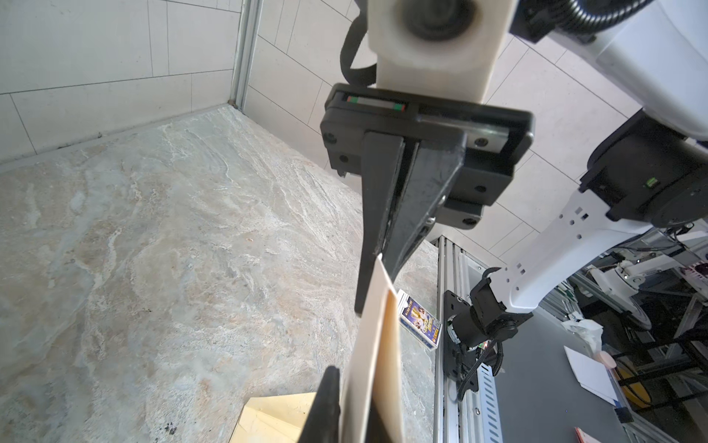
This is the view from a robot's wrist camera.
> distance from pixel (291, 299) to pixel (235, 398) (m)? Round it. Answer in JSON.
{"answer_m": 0.15}
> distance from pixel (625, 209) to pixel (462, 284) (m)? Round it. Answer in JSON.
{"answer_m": 0.42}
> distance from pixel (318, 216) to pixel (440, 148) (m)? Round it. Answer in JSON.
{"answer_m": 0.47}
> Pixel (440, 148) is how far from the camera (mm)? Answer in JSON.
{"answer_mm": 112}
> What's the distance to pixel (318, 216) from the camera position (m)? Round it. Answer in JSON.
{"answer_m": 0.57}
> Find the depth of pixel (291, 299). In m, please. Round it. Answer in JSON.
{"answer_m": 0.41}
